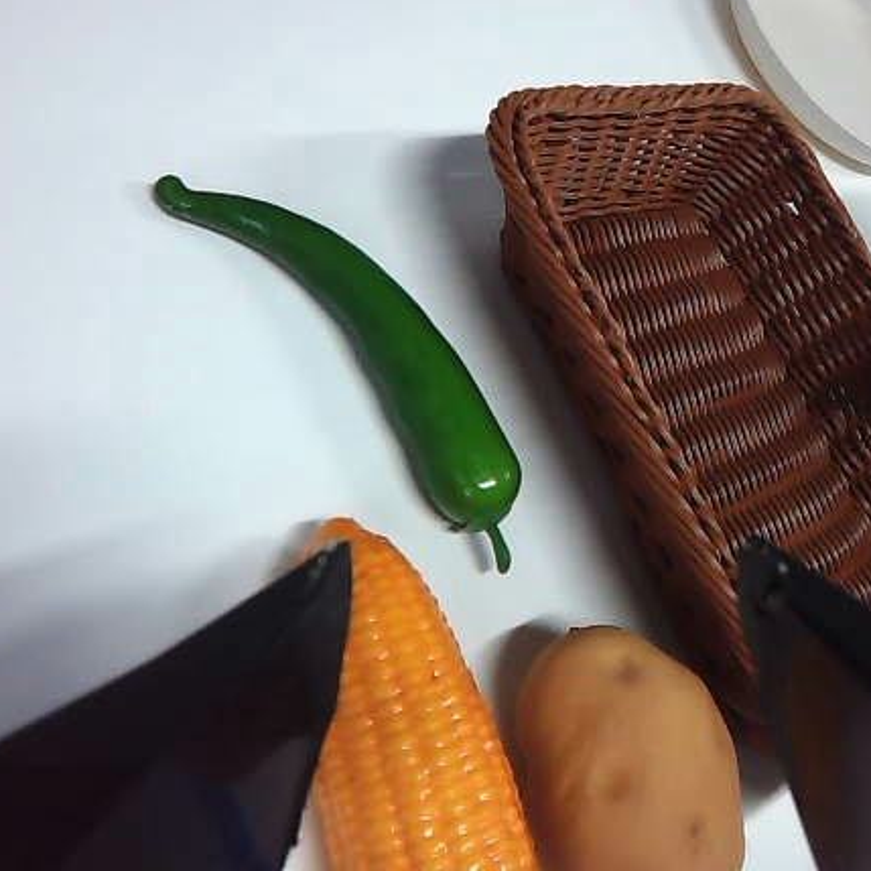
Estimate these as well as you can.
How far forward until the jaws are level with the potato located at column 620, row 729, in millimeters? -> 99 mm.
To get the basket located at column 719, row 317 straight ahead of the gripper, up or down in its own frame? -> Down.
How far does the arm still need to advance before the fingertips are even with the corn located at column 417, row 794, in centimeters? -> 7 cm.
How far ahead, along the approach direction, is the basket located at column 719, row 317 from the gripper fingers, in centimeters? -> 31 cm.
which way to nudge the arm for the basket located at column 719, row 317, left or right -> Right.
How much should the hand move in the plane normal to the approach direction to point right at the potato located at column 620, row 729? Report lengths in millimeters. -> 21 mm to the right, then 114 mm down.
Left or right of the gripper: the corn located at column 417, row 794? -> Left.
